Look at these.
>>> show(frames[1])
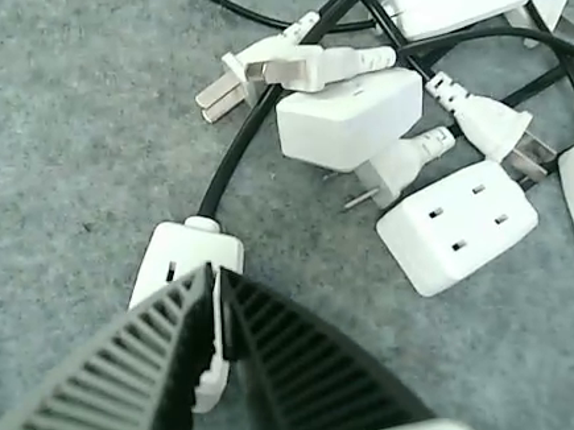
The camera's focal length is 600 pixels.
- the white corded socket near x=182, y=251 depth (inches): 5.8
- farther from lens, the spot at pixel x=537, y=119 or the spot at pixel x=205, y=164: spot at pixel x=537, y=119
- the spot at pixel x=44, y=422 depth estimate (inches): 3.2
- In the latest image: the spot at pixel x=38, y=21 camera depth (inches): 6.5
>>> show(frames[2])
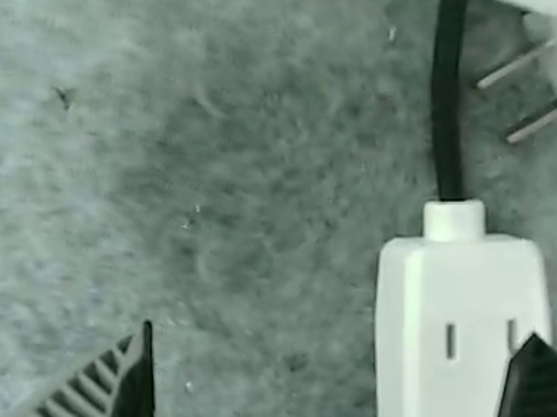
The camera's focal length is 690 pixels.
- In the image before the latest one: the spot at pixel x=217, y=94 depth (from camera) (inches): 6.7
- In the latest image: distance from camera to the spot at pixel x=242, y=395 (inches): 4.9
